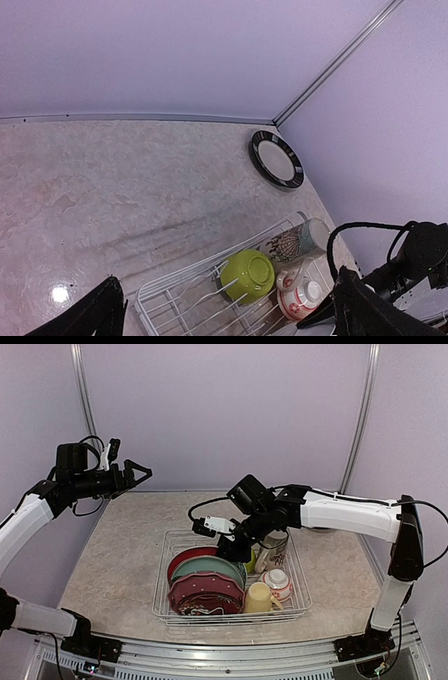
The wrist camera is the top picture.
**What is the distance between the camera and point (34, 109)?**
Close to 41.8 centimetres.

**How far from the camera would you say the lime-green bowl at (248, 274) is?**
Somewhere near 40.7 centimetres.

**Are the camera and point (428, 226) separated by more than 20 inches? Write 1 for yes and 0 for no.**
0

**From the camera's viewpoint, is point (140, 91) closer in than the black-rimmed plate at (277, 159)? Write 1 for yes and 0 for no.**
1

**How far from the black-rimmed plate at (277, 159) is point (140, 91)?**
Roughly 48.8 centimetres.

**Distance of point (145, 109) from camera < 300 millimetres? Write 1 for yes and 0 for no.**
0

